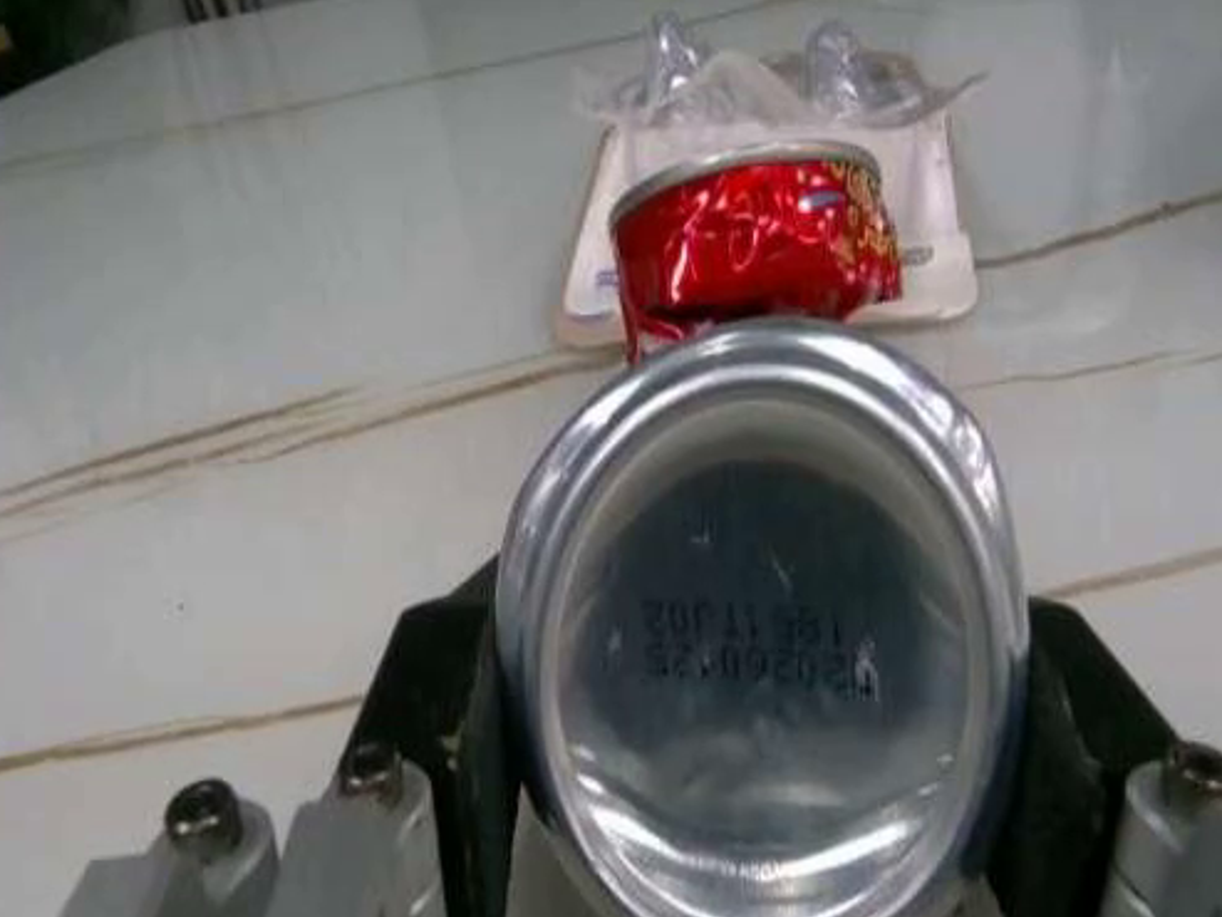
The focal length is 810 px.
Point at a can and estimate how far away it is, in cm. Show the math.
Location: (764, 638)
Edges: (512, 709), (1025, 607)
Size in the image = √((1025 − 512)² + (709 − 607)²) = 523 px
Physical size ≈ 6.6 cm
Depth = focal length × physical size ÷ size in the image = 810 × 6.6 ÷ 523 = 10.2 cm
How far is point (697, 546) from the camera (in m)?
0.11
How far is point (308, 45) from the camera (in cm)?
60.3
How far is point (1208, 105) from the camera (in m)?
0.23
